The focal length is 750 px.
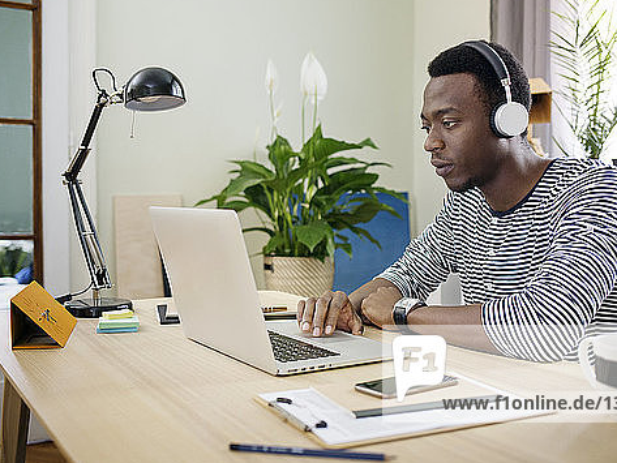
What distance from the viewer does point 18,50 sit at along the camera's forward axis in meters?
2.82

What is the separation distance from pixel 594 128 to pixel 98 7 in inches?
76.9

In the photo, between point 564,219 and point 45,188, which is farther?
point 45,188

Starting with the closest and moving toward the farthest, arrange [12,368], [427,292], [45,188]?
[12,368] → [427,292] → [45,188]

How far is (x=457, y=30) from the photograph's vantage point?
3.49m

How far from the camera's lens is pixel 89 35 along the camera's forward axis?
9.56ft

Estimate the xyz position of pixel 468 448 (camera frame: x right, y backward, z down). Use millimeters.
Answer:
(171, -798, 231)

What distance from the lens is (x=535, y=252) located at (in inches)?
58.9

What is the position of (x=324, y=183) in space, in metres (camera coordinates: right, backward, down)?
(0.06, -3.06, -0.20)

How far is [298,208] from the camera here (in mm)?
3140

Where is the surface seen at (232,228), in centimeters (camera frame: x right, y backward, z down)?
(-11, -106, 0)

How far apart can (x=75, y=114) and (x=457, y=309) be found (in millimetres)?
2053

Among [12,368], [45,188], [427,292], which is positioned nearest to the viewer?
[12,368]

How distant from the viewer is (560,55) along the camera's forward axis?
279cm

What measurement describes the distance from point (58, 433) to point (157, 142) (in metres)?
2.37

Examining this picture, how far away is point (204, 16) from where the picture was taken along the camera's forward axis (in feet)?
10.5

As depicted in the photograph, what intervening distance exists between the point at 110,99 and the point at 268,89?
1.61 meters

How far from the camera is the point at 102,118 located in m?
3.00

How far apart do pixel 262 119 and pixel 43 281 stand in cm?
117

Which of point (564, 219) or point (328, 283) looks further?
point (328, 283)

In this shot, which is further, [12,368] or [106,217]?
[106,217]

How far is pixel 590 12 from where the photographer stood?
2877 millimetres

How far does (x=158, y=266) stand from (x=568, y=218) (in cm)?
203
